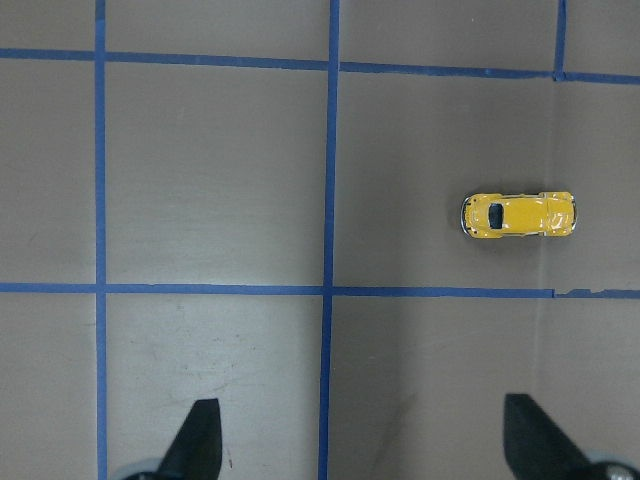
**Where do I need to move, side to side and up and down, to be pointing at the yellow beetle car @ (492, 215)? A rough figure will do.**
0.16m right, 0.05m up

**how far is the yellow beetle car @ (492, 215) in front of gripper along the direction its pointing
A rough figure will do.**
0.33m

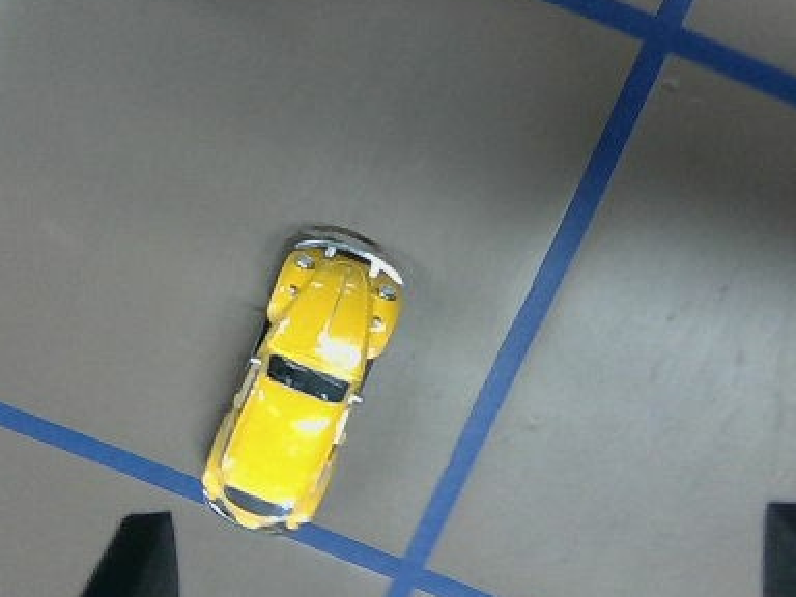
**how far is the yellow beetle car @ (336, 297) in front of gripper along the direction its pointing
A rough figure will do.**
0.19m

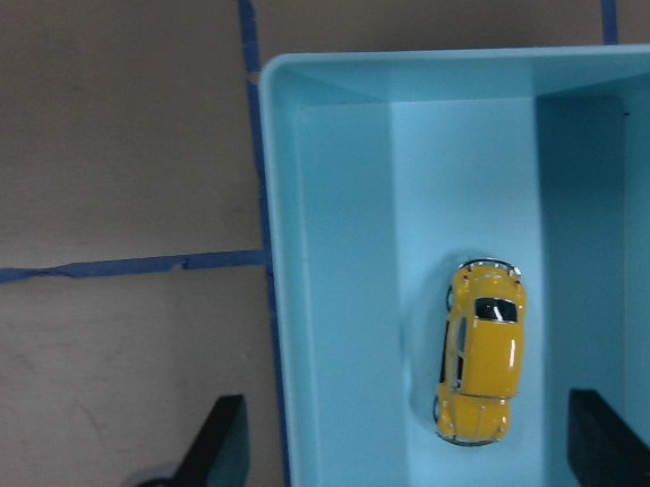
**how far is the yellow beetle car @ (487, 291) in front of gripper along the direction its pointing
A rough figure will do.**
0.17m

